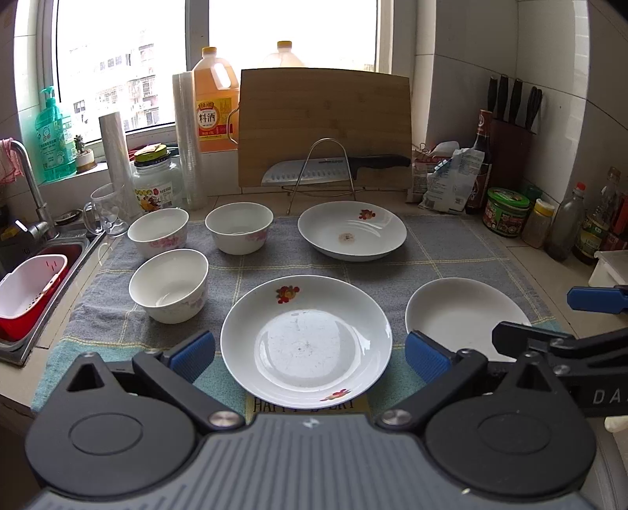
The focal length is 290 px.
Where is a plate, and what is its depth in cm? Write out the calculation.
Pixel: (345, 231)
Opposite edges: (299, 231), (406, 231)
Apparent size = 406 - 299 = 107 px
Real size: about 17.7 cm
Distance from the camera = focal length * real size / apparent size = 290 * 17.7 / 107 = 48.0 cm
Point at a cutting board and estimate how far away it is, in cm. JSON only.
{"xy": [291, 108], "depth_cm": 51.6}
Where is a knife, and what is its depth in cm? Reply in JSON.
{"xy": [321, 169], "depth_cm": 54.2}
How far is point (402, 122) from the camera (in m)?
0.536
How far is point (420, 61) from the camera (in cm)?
55.6
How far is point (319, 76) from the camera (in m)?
0.502
